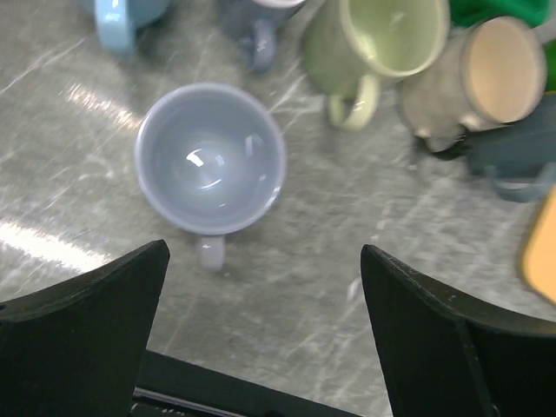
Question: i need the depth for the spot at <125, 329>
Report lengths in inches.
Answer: 4.3 inches

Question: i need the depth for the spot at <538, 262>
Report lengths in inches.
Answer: 16.3 inches

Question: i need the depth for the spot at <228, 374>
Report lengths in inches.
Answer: 11.8 inches

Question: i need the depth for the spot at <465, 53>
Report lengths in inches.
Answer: 10.3 inches

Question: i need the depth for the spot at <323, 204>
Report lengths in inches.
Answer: 12.7 inches

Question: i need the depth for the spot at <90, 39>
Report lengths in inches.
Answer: 10.1 inches

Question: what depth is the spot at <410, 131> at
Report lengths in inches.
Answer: 13.8 inches

